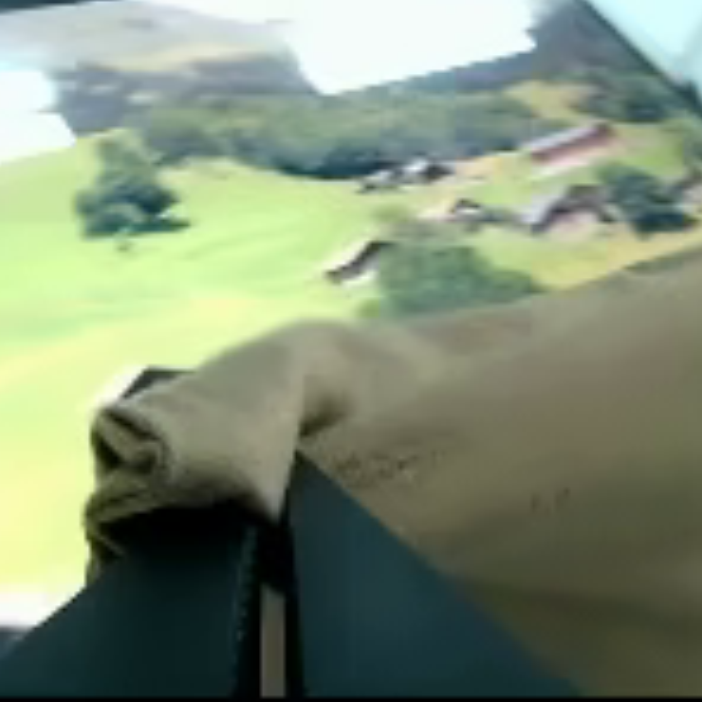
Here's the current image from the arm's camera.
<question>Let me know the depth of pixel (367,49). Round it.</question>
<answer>107 centimeters.</answer>
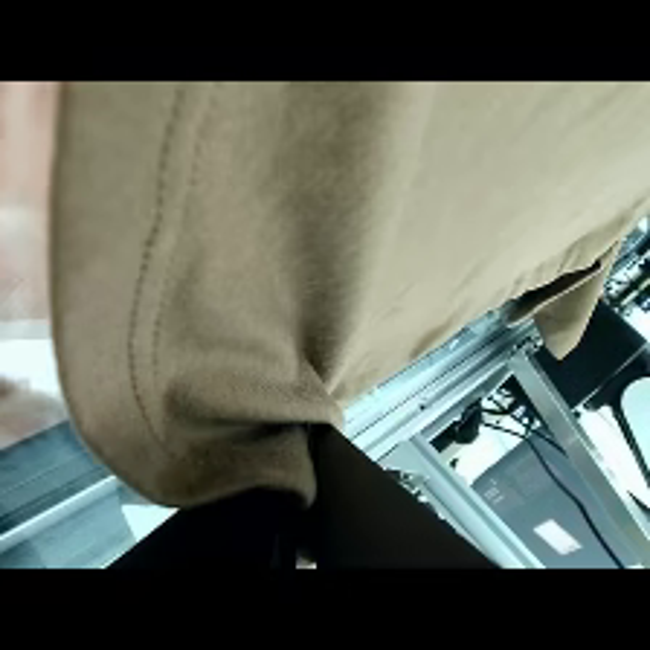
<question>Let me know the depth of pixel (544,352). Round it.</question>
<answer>72 centimeters.</answer>
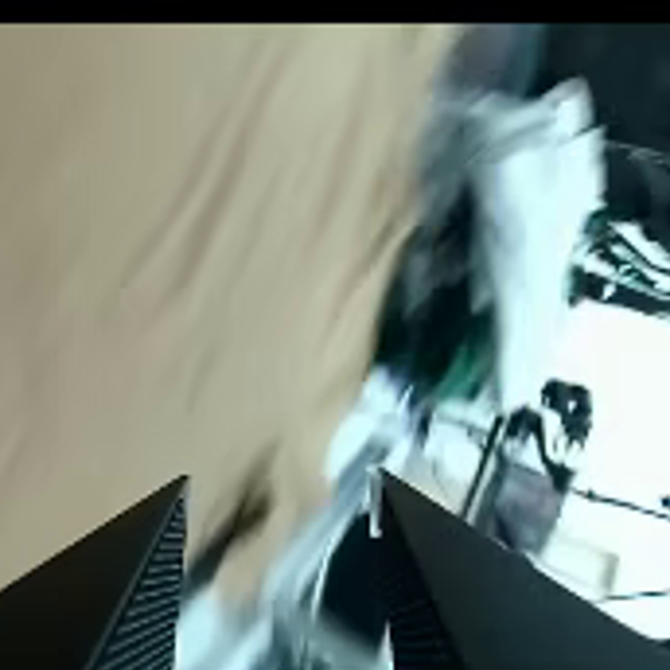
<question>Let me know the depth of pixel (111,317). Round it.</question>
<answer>35 centimeters.</answer>
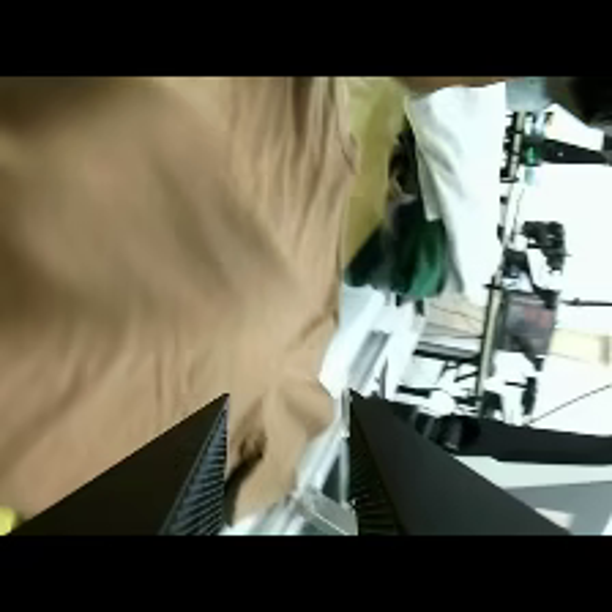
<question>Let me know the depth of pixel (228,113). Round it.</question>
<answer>42 centimeters.</answer>
